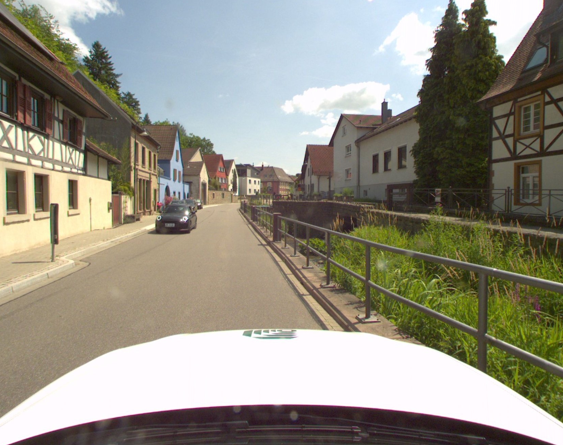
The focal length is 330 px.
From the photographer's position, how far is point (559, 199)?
44.3ft

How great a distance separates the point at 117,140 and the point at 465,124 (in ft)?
74.2

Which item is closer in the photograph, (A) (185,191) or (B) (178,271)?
(B) (178,271)

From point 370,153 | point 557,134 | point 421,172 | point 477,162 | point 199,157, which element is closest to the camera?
point 557,134

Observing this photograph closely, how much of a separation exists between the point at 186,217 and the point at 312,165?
36.3 m

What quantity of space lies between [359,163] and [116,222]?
24.8 metres

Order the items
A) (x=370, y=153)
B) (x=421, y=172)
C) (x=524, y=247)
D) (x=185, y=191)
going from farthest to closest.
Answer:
(x=185, y=191), (x=370, y=153), (x=421, y=172), (x=524, y=247)

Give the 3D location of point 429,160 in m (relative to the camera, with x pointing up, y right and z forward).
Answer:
(3.86, 9.12, 20.94)

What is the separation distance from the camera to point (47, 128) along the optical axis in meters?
10.6

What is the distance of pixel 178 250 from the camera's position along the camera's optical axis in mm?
10830

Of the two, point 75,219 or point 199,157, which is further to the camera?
point 199,157

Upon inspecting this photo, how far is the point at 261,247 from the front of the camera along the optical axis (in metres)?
12.1

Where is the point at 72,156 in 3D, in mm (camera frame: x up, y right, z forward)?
(2662, -8643, 12986)

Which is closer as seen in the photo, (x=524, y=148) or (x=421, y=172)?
(x=524, y=148)

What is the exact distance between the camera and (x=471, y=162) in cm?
1889

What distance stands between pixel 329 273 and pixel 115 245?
29.3 feet

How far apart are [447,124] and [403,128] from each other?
20.6ft

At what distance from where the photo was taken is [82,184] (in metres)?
13.7

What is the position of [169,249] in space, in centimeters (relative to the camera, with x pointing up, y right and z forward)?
(-90, -388, 1114)

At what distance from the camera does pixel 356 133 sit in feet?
116

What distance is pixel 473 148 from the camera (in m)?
19.2

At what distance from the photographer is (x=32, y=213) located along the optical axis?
9510mm

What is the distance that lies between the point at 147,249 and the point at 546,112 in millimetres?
16413
